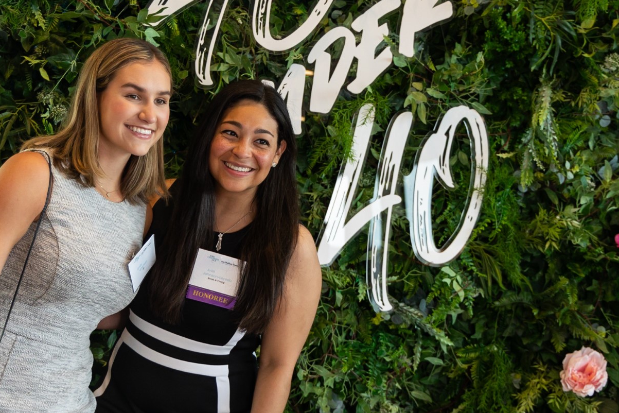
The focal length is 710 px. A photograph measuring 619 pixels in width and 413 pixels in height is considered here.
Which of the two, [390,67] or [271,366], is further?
[390,67]

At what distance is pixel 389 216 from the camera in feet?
7.24

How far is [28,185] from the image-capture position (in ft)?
4.81

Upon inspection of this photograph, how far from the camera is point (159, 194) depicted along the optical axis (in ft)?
5.88

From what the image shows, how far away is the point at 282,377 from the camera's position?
1.85 m

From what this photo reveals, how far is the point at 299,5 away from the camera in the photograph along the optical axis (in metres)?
2.13

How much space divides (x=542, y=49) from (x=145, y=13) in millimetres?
1223

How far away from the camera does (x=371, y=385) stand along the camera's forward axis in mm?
2204

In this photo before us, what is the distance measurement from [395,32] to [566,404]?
4.23 feet

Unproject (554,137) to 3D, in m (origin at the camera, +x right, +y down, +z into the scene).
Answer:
(0.78, -0.22, 2.25)

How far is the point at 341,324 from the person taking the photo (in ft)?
7.18

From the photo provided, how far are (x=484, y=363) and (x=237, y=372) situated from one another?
0.88m

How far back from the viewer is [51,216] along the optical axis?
1497 mm

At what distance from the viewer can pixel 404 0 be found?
2.18m

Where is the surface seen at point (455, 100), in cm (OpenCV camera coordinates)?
(47, -34, 227)

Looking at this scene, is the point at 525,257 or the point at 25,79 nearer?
the point at 25,79

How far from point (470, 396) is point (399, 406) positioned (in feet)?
0.75

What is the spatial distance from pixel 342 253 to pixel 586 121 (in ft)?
2.95

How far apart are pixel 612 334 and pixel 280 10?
147 cm

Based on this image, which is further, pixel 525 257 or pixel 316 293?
pixel 525 257

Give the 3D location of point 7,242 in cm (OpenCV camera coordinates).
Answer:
(-62, 7, 145)
